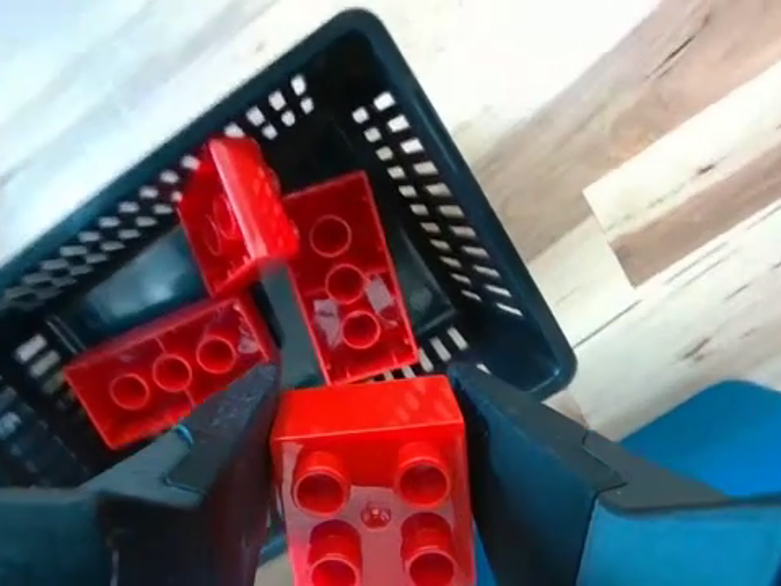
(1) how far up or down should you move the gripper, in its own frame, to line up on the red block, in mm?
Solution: 3 millimeters down
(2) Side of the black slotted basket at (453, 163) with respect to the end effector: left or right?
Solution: right
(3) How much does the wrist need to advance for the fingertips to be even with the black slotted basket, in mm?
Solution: approx. 34 millimeters
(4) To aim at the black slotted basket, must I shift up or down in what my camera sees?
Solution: up
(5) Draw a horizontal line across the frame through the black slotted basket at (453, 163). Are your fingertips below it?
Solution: yes
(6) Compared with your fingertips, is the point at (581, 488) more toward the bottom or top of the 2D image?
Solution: bottom
